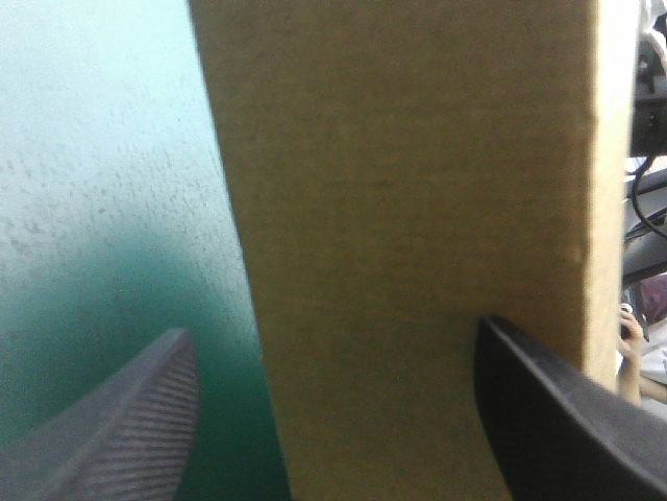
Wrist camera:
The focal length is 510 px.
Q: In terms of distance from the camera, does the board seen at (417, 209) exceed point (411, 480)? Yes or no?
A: no
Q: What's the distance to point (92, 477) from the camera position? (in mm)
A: Maybe 71 mm.
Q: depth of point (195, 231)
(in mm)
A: Around 438 mm.
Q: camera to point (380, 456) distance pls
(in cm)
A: Roughly 14.5 cm from the viewpoint.
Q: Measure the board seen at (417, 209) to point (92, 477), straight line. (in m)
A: Estimated: 0.080 m.
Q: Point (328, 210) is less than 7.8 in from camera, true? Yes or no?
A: yes
